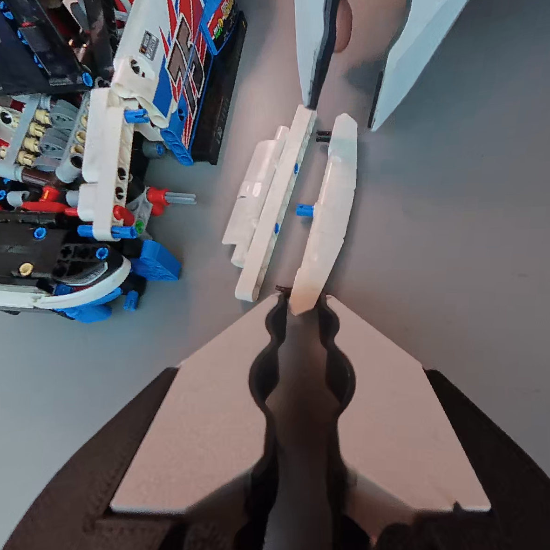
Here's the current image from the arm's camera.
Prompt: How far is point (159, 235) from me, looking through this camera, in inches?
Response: 7.7 inches.

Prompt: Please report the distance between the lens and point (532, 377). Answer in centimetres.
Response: 12.3 centimetres.

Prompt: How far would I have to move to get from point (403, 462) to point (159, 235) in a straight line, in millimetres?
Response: 161 millimetres.

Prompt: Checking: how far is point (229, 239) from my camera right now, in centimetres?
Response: 17.7 centimetres.

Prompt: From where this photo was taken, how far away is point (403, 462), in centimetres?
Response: 6.5 centimetres.

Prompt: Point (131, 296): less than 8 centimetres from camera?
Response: No.

